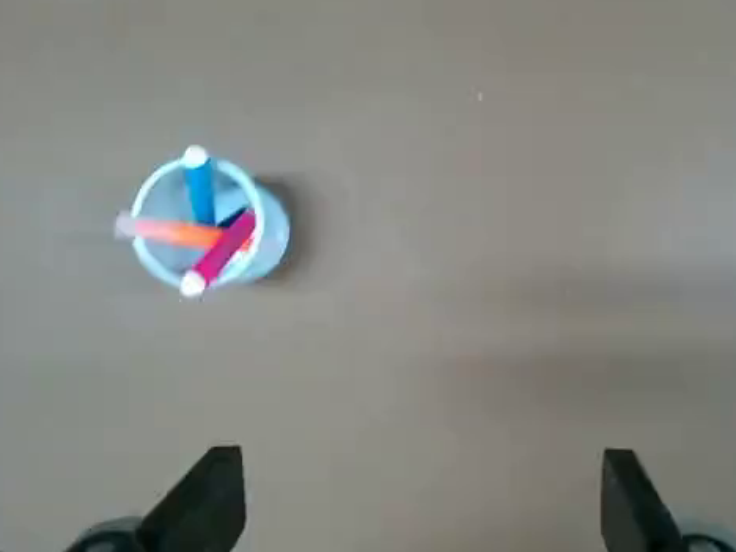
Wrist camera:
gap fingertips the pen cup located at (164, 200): 14.1 in
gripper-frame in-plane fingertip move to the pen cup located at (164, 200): 8.2 in to the left, 2.3 in up
